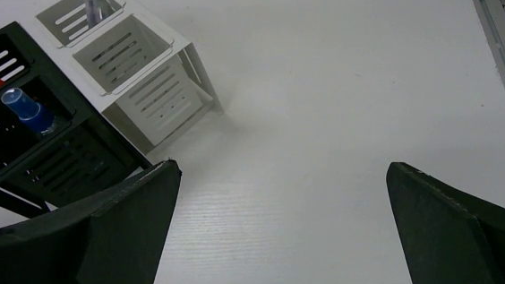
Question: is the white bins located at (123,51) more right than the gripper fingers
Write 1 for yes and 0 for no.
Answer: 0

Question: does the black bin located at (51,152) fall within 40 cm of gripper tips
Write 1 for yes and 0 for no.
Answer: 1

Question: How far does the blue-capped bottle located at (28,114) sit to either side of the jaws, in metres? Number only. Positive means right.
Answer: -0.223

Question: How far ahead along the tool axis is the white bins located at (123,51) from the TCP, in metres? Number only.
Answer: 0.230

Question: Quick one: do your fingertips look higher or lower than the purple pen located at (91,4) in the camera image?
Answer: lower

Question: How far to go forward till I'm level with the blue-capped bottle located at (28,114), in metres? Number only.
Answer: 0.121

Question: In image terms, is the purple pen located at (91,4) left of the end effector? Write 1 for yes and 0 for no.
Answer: 1

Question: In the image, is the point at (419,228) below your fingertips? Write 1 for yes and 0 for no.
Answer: 1

